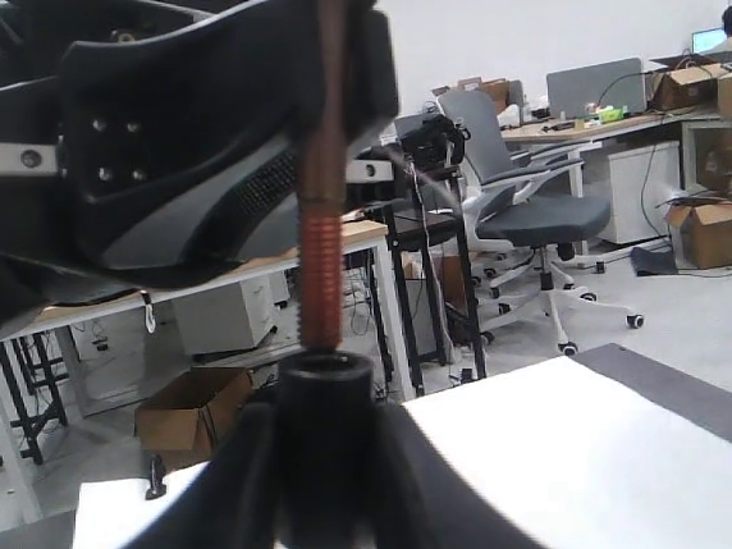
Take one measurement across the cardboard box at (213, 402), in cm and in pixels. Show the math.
True size ≈ 42.6 cm
Edge pixels: (149, 450), (250, 376)
Size in pixels = sqrt((250 - 149)^2 + (450 - 376)^2) = 125 px
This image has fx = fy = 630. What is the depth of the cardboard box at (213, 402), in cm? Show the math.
Distance from the camera = focal length * true size / size in pixels = 630 * 42.6 / 125 = 214.7 cm
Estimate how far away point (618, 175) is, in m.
3.407
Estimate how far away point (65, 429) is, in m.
2.717
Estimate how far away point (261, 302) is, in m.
3.300
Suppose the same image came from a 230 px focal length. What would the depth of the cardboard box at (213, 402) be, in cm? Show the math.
Distance from the camera = focal length * true size / size in pixels = 230 * 42.6 / 125 = 78.4 cm
